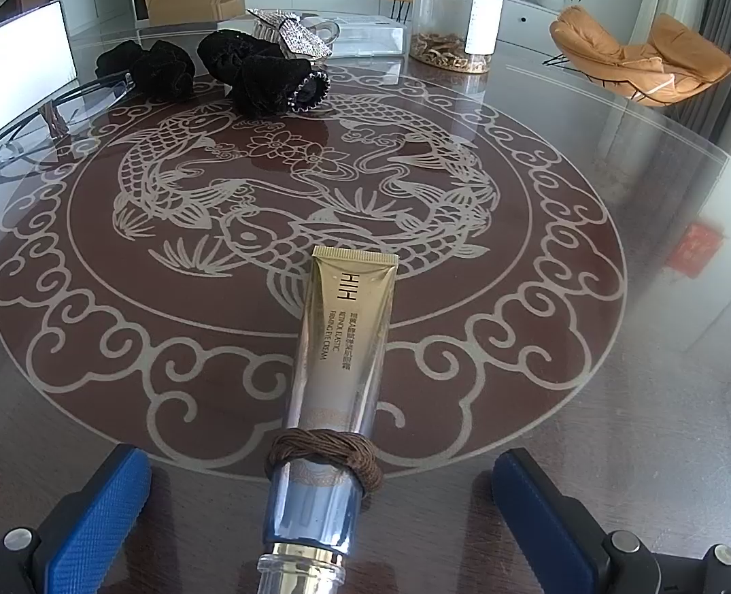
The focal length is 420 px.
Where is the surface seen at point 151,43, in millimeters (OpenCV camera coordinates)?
(-262, -337, 418)

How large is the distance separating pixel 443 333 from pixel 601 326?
75mm

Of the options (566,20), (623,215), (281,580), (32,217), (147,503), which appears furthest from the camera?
(566,20)

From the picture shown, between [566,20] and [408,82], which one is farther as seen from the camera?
[566,20]

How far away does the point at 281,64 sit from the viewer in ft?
0.727

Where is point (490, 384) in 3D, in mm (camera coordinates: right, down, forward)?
(43, 29, 137)

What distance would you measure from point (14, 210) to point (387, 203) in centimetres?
21.9

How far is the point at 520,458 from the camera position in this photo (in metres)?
0.101

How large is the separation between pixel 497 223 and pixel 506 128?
124 millimetres

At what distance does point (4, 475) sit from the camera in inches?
3.64

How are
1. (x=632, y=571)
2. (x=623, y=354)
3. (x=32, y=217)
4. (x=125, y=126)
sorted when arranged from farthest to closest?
(x=125, y=126), (x=32, y=217), (x=623, y=354), (x=632, y=571)

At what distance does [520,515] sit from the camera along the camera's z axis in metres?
0.090

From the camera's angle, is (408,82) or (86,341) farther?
(408,82)

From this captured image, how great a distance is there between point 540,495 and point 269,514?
64 millimetres

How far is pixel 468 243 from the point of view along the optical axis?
183mm

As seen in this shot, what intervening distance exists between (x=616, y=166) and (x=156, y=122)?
13.22 inches

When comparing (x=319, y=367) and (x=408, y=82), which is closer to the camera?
(x=319, y=367)

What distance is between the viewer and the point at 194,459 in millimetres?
110

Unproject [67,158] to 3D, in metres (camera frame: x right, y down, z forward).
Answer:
(-0.197, -0.100, 0.220)

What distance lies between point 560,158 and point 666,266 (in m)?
0.103

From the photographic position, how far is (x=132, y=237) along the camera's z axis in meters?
0.170

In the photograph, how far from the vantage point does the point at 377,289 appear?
0.130 meters

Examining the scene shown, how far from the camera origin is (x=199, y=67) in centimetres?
33.1
